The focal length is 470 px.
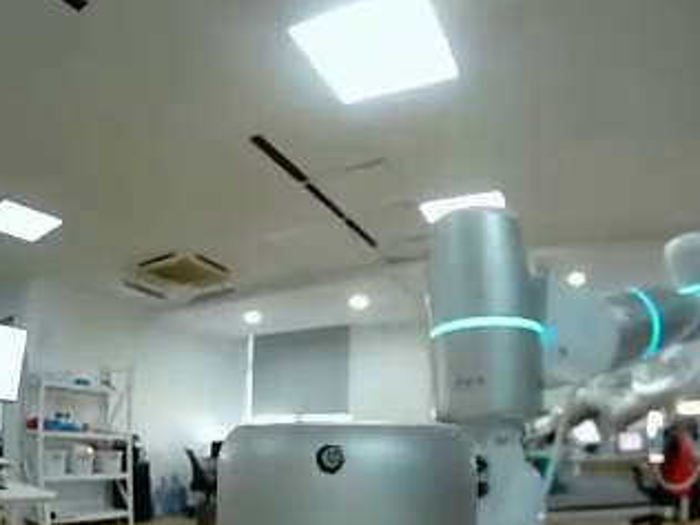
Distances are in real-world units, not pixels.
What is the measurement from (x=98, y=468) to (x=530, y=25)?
504.4 centimetres

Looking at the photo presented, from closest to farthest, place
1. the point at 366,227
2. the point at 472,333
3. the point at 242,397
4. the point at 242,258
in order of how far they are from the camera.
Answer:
the point at 472,333 → the point at 366,227 → the point at 242,258 → the point at 242,397

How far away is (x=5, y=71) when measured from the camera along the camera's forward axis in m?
1.793

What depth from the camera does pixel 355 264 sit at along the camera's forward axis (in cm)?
449.3

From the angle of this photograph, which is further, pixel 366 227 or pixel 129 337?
pixel 129 337

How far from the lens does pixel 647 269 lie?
160.16 inches

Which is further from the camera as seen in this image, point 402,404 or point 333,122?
point 402,404

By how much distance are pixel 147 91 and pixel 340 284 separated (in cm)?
293.3

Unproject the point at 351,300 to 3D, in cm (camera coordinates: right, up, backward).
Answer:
(1.2, -41.1, -512.3)

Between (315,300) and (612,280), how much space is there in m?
3.208

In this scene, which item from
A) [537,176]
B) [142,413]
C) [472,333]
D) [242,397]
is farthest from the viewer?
[242,397]

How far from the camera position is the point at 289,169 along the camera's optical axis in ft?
9.695

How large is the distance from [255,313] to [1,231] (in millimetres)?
3113

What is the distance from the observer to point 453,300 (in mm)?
380

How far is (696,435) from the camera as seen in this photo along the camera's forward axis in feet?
11.392

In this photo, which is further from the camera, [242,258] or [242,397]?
[242,397]

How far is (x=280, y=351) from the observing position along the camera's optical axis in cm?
607.2

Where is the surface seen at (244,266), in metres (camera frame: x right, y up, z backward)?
(-1.008, -0.024, -4.465)

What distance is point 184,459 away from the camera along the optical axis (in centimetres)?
525.7

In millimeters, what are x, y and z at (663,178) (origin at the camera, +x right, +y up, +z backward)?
(2174, 722, -2767)

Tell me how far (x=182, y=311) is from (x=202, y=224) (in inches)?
84.07

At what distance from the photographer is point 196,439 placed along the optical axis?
18.041ft

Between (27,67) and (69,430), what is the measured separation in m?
3.428
